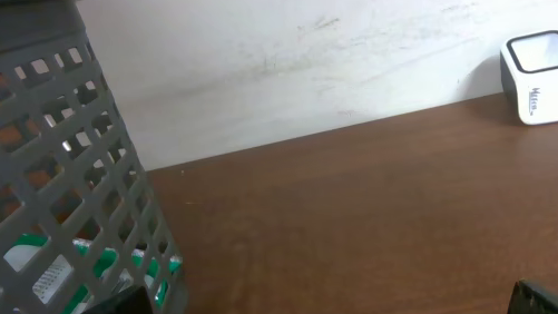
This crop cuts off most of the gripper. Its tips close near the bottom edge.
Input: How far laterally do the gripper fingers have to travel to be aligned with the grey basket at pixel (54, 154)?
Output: 165 millimetres left
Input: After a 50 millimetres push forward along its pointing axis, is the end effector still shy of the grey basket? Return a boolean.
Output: true
